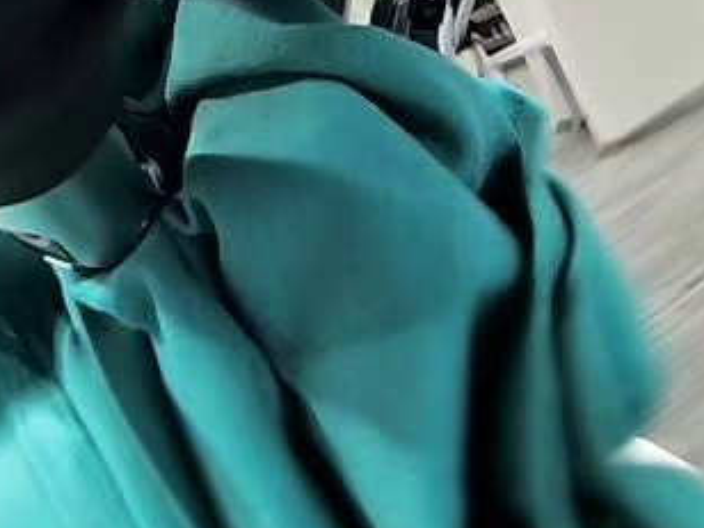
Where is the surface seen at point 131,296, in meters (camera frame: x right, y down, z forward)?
(-0.028, 0.004, 0.089)

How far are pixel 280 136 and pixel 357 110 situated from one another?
0.40 inches

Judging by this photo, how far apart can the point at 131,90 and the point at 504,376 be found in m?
0.065

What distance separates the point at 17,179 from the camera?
7.4cm

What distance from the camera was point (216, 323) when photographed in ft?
0.284

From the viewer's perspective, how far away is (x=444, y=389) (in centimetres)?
8.7

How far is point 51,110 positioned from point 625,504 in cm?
8.1

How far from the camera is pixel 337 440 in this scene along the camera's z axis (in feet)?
0.285

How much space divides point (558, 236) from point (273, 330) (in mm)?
38

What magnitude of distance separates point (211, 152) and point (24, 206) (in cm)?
2.4

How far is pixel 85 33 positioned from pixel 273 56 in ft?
0.102

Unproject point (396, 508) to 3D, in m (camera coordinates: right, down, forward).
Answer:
(0.005, 0.028, 0.087)

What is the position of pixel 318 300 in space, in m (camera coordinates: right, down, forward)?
(-0.004, 0.004, 0.086)

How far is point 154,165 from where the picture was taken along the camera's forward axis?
0.094 meters

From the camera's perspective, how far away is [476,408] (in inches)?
3.56

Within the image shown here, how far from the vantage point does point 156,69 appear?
106 mm

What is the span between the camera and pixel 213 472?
0.290ft

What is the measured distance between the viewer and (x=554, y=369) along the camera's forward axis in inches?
3.67
